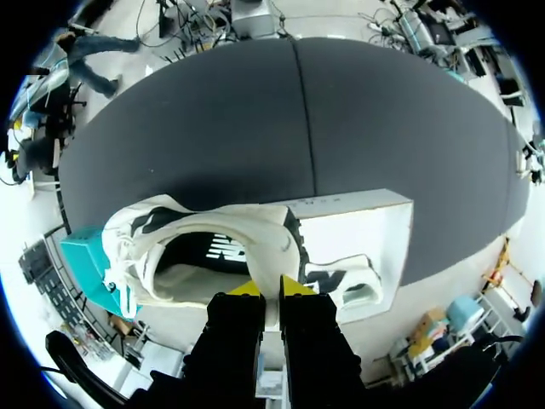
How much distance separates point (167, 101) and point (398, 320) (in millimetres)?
2787

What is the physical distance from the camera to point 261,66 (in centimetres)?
28.8

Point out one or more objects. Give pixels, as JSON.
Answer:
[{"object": "sneaker", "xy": [205, 248]}]

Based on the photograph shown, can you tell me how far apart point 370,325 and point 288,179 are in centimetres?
216.4

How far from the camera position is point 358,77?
278 mm

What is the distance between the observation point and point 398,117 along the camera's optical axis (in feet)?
0.969

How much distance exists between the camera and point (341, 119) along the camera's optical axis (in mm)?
313

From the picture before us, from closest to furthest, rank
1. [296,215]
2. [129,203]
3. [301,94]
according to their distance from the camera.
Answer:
[296,215] < [301,94] < [129,203]

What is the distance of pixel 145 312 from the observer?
5.694 feet

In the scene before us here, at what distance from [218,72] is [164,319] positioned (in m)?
2.586

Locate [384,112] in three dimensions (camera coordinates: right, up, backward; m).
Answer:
(0.245, 0.211, -0.297)

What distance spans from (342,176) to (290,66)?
10.18 inches

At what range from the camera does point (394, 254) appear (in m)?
0.312

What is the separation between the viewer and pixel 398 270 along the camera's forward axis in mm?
303

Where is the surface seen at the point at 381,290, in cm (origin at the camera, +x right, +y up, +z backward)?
(24.1, -17.9, -31.6)

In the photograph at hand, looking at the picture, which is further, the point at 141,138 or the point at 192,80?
the point at 141,138

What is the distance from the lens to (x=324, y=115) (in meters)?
0.314

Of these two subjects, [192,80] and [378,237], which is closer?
[192,80]
